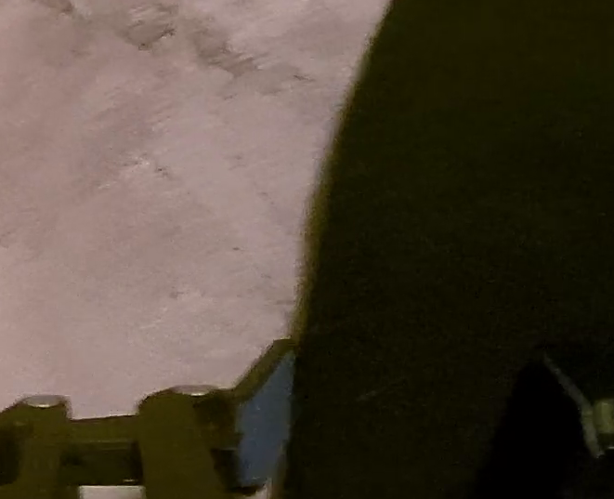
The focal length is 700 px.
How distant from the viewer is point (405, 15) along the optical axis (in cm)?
17.8

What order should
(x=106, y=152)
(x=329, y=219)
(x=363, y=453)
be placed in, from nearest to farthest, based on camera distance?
(x=363, y=453)
(x=329, y=219)
(x=106, y=152)

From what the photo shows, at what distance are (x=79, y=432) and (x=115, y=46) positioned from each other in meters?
0.14

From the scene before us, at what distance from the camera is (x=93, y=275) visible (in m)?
0.17

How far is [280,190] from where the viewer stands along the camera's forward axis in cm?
17.8

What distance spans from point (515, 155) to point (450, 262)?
0.112 feet

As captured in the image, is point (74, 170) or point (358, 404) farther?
point (74, 170)

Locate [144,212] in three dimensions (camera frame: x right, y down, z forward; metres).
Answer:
(-0.043, -0.009, 0.180)

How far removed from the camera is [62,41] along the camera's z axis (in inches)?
7.98

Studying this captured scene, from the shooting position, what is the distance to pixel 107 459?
92mm

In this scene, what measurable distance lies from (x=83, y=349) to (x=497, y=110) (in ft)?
0.40

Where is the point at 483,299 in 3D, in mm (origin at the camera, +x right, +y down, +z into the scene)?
(39, 11, 151)

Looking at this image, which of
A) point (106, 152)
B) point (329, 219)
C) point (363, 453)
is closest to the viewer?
point (363, 453)

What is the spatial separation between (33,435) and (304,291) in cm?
8.8

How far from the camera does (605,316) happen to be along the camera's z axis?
0.498 feet

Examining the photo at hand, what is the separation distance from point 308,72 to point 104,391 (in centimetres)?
10.2

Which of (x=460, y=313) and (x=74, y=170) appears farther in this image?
(x=74, y=170)

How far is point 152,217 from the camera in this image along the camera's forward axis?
0.18m

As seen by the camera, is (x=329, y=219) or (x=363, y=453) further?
(x=329, y=219)

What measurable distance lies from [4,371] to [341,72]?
12.2 cm

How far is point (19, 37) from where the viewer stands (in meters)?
0.20

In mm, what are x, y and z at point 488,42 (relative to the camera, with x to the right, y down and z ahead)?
(48, -56, 179)

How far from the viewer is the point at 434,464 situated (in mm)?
136
